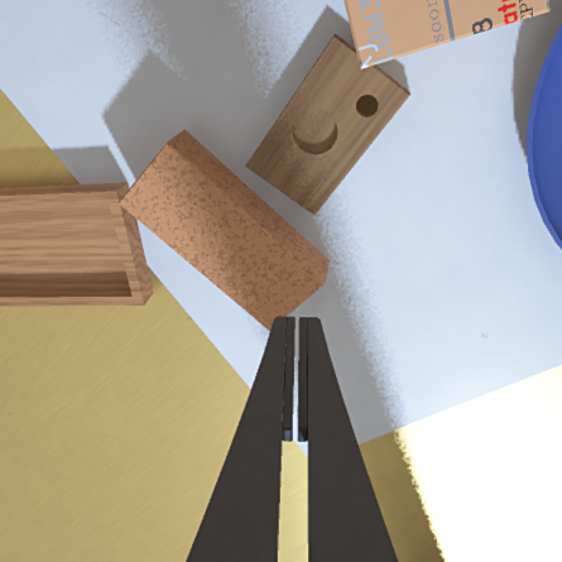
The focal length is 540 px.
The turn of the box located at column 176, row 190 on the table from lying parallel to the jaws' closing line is 42°.
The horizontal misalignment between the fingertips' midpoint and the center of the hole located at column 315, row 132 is 1.7 centimeters.
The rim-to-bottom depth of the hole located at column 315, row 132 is 0.3 centimeters.
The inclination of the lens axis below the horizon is 60°.
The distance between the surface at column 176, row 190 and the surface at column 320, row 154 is 6.7 centimeters.
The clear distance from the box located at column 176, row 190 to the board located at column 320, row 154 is 0.9 centimeters.
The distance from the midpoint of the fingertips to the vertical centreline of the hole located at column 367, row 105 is 2.9 centimeters.
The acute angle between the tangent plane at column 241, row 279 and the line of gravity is 90°.
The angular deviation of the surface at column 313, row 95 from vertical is 90°.
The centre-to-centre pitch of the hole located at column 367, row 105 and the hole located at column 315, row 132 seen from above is 2.5 centimeters.
